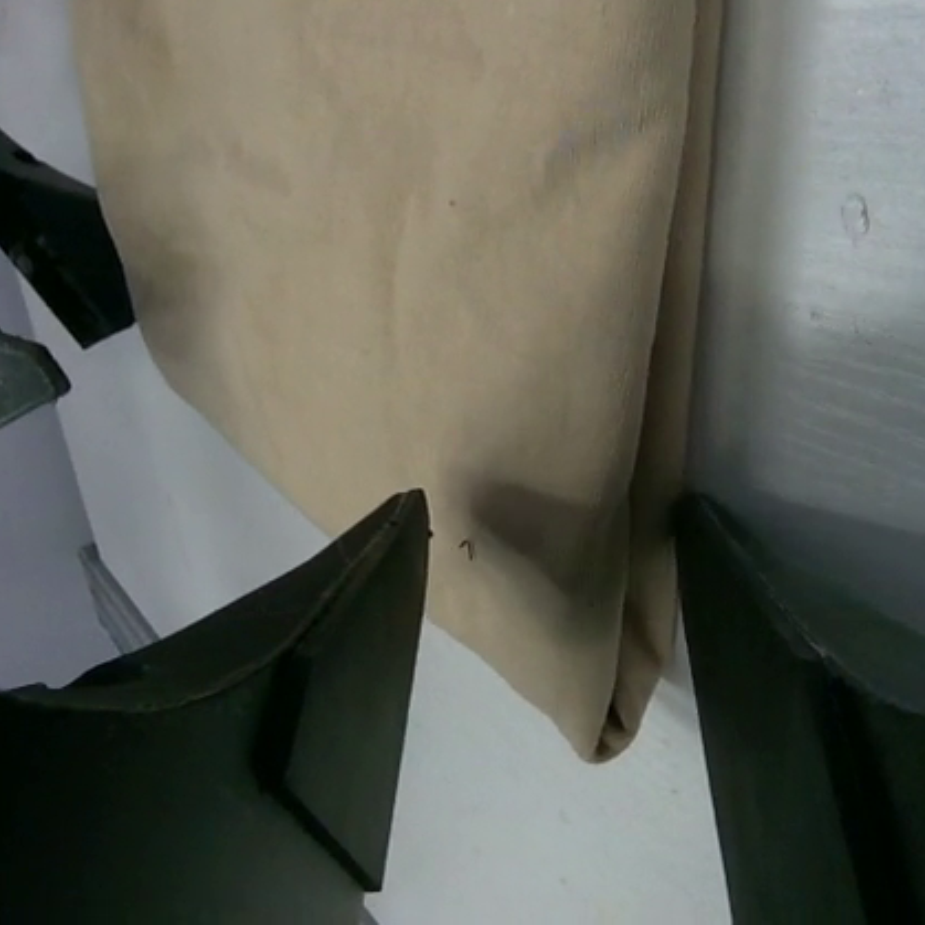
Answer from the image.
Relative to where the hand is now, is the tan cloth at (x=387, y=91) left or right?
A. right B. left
B
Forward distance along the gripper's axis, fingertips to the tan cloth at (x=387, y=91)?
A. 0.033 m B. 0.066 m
B
